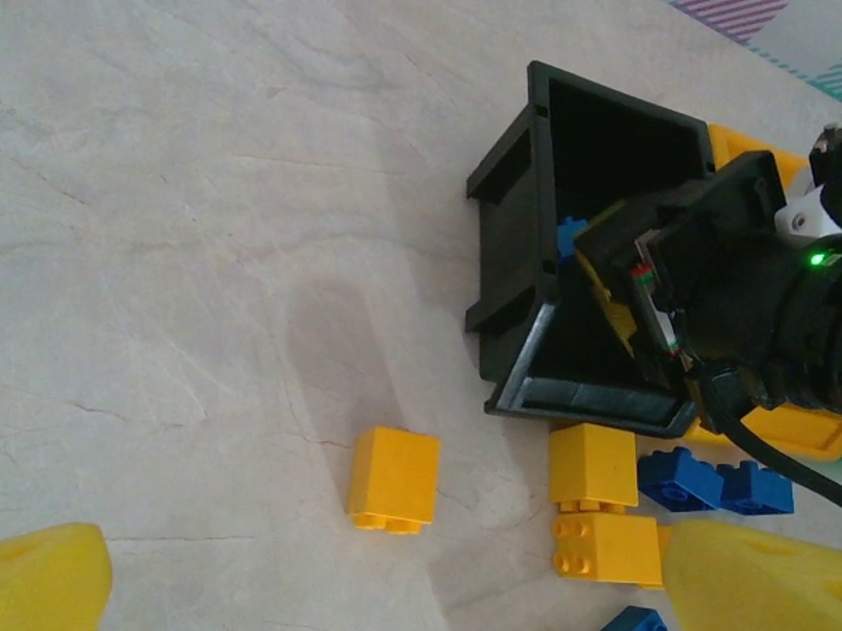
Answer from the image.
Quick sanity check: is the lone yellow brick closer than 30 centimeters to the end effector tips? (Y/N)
Y.
